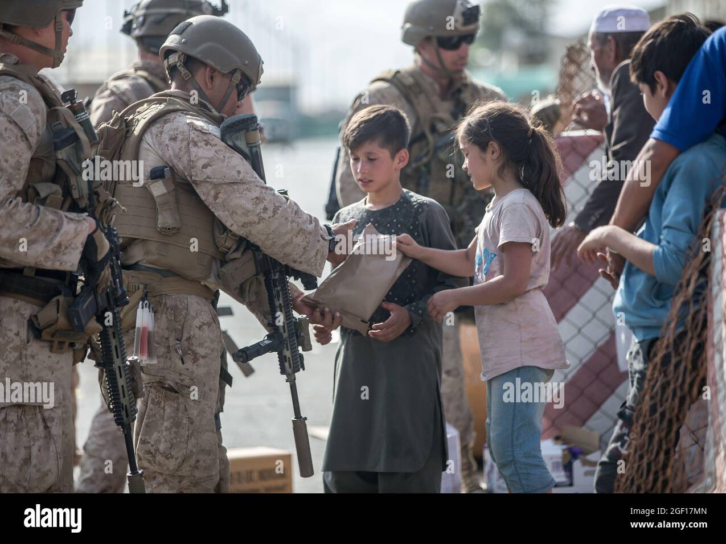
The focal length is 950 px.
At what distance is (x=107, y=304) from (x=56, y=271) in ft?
0.67

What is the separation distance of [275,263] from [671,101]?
5.36ft

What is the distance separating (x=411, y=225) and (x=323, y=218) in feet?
41.2

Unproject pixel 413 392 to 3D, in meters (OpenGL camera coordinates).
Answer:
(0.20, -0.48, -3.73)

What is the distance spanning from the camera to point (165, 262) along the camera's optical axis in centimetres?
343

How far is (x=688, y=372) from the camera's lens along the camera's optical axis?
3.40m

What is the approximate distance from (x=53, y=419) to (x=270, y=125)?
45306 mm

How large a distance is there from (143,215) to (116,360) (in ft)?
1.75

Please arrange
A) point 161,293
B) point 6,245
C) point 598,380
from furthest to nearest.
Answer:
point 598,380
point 161,293
point 6,245

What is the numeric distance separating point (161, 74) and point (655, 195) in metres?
2.70

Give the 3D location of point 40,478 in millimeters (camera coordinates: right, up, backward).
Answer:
(-1032, -661, -3036)

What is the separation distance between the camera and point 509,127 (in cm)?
354

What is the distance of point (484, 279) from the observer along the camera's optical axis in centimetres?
356

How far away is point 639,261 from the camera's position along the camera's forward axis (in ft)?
11.6

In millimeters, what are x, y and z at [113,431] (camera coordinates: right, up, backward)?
(-1181, -757, -4499)

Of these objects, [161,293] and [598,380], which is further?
[598,380]

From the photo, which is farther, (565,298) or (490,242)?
(565,298)

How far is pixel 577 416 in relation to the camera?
510 centimetres

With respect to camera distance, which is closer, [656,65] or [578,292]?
[656,65]

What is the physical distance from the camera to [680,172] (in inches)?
138

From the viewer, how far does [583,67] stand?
596cm

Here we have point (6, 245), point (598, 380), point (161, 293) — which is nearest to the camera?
point (6, 245)

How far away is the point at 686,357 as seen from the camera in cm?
340
